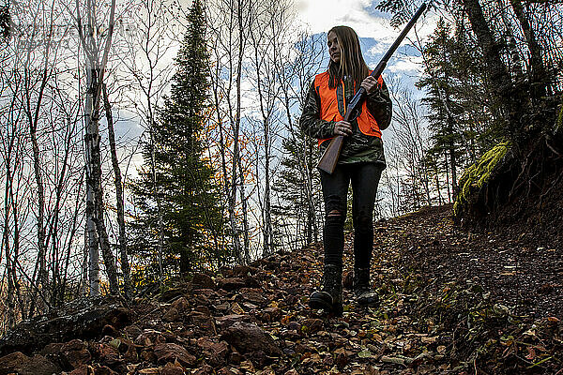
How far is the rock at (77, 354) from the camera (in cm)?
216.4
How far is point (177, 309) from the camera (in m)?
3.003
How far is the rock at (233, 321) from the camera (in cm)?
279.7
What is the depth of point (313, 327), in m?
2.723
